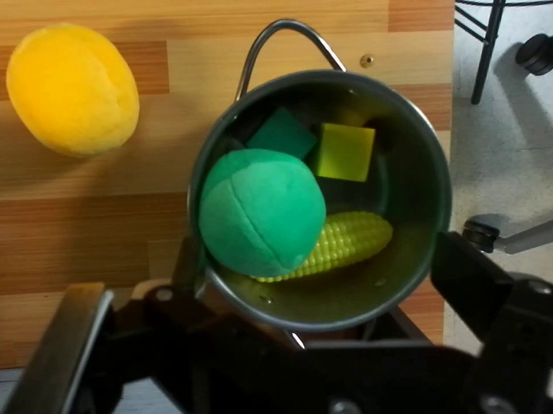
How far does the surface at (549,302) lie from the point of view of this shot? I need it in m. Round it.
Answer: approximately 0.11 meters
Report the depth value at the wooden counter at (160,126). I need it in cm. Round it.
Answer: approximately 29 centimeters
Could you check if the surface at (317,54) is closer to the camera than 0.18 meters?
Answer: no
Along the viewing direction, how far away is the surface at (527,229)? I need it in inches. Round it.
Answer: approximately 42 inches
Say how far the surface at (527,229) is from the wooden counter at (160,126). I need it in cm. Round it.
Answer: approximately 106 centimeters
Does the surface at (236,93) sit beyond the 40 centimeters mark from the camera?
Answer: no
